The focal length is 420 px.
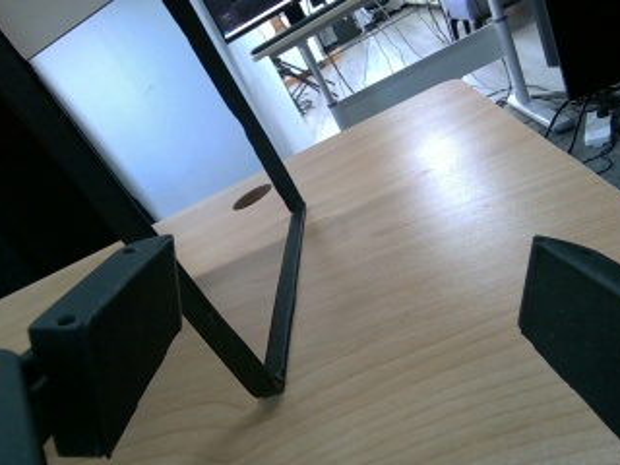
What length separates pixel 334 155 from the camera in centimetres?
44.9

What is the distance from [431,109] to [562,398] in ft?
1.113

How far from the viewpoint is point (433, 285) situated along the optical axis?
7.92 inches

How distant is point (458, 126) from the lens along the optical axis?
348 mm

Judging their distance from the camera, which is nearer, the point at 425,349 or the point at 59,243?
the point at 425,349

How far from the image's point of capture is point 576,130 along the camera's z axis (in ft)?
4.804

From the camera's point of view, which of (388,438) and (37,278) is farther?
(37,278)

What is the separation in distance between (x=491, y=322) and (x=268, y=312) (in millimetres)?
129

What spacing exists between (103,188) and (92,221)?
167.9 centimetres

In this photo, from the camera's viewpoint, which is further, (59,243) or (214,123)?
(214,123)

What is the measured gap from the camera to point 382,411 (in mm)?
157

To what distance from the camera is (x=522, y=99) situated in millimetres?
1714

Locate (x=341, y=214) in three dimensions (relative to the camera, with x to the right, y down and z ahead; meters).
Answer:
(0.024, -0.014, 0.315)

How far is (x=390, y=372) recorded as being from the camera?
17.0 centimetres

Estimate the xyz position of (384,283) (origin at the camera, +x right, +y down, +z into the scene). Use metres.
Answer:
(0.039, 0.027, 0.220)

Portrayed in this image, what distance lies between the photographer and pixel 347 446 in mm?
152

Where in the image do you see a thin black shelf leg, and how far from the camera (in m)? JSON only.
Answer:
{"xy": [285, 291], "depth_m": 0.258}

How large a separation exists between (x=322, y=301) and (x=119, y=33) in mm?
1691
